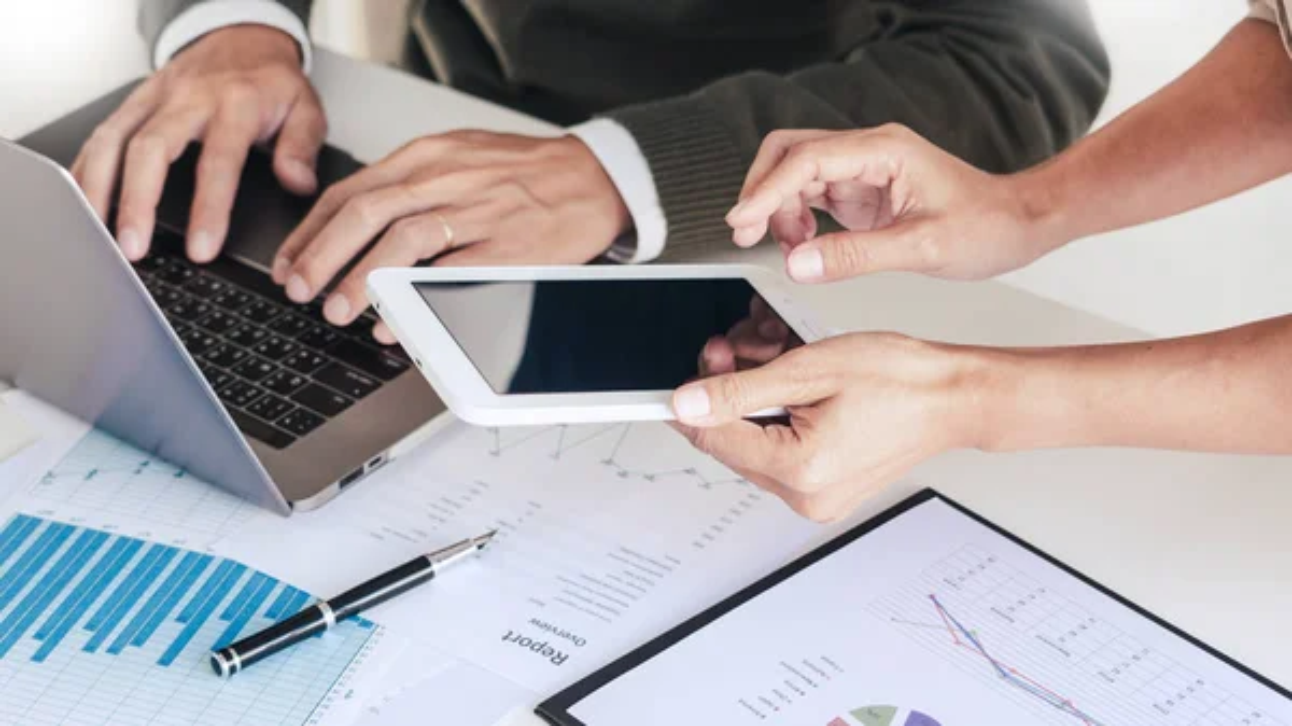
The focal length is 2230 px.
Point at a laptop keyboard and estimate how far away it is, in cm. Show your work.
Location: (265, 345)
Opposite edges: (136, 266), (360, 399)
Apparent span = sqrt((360 - 136)^2 + (399 - 266)^2) = 261 px
Actual span ≈ 12.3 cm
Depth = focal length * actual span / apparent span = 2230 * 12.3 / 261 = 105.1 cm
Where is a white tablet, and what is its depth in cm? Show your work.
Location: (580, 334)
Opposite edges: (399, 339), (817, 326)
Apparent span = sqrt((817 - 399)^2 + (339 - 326)^2) = 418 px
Actual span ≈ 17.3 cm
Depth = focal length * actual span / apparent span = 2230 * 17.3 / 418 = 92.3 cm
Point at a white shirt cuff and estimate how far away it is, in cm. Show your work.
Location: (629, 188)
Opposite edges: (604, 119), (651, 259)
Apparent span = sqrt((651 - 604)^2 + (259 - 119)^2) = 148 px
Actual span ≈ 7.7 cm
Depth = focal length * actual span / apparent span = 2230 * 7.7 / 148 = 116.0 cm
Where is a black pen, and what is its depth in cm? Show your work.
Location: (341, 606)
Opposite edges: (212, 666), (496, 533)
Apparent span = sqrt((496 - 212)^2 + (666 - 533)^2) = 314 px
Actual span ≈ 12.7 cm
Depth = focal length * actual span / apparent span = 2230 * 12.7 / 314 = 90.2 cm
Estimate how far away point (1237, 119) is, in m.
1.047
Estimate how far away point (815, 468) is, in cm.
89.0
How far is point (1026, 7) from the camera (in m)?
1.300
